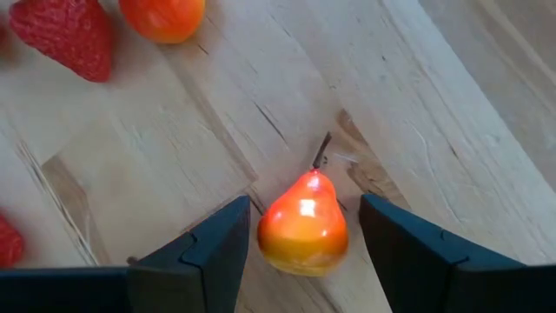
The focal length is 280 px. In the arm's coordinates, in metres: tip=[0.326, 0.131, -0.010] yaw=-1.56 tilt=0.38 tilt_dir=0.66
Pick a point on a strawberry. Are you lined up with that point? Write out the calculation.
Strawberry: pixel (64, 35)
Where the gripper would land: (310, 205)
Gap right in the picture ≈ -0.087 m
Gap up in the picture ≈ 0.063 m
Picture right, in the arm's axes = (cos(yaw), sin(yaw)) = (cos(-1.56), sin(-1.56)) = (0.011, -1.000)
Picture up, in the arm's axes = (-sin(yaw), cos(yaw)) = (1.000, 0.011)
Move = gap right · picture right + gap up · picture up = -0.087 · (0.011, -1.000) + 0.063 · (1.000, 0.011) = (0.062, 0.088) m
Target = tip + move = (0.326, 0.131) + (0.062, 0.088) = (0.388, 0.219) m
Length of the move = √(0.062² + 0.088²) = 0.108 m
Lined up (within 0.02 m)? 0.108 ≥ 0.02, so no
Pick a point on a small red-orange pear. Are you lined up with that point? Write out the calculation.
Small red-orange pear: pixel (302, 234)
Where the gripper would land: (310, 205)
Gap right in the picture ≈ 0.000 m
Gap up in the picture ≈ -0.007 m
Picture right, in the arm's axes = (cos(yaw), sin(yaw)) = (cos(-1.56), sin(-1.56)) = (0.011, -1.000)
Picture up, in the arm's axes = (-sin(yaw), cos(yaw)) = (1.000, 0.011)
Move = gap right · picture right + gap up · picture up = 0.000 · (0.011, -1.000) + (-0.007) · (1.000, 0.011) = (-0.007, 0.000) m
Target = tip + move = (0.326, 0.131) + (-0.007, 0.000) = (0.319, 0.131) m
Length of the move = √((-0.007)² + 0.000²) = 0.007 m
Lined up (within 0.02 m)? 0.007 < 0.02, so yes
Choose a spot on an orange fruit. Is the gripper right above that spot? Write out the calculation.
Orange fruit: pixel (162, 16)
Where the gripper would land: (310, 205)
Gap right in the picture ≈ -0.050 m
Gap up in the picture ≈ 0.069 m
Picture right, in the arm's axes = (cos(yaw), sin(yaw)) = (cos(-1.56), sin(-1.56)) = (0.011, -1.000)
Picture up, in the arm's axes = (-sin(yaw), cos(yaw)) = (1.000, 0.011)
Move = gap right · picture right + gap up · picture up = -0.050 · (0.011, -1.000) + 0.069 · (1.000, 0.011) = (0.068, 0.051) m
Target = tip + move = (0.326, 0.131) + (0.068, 0.051) = (0.394, 0.182) m
Length of the move = √(0.068² + 0.051²) = 0.085 m
Lined up (within 0.02 m)? 0.085 ≥ 0.02, so no
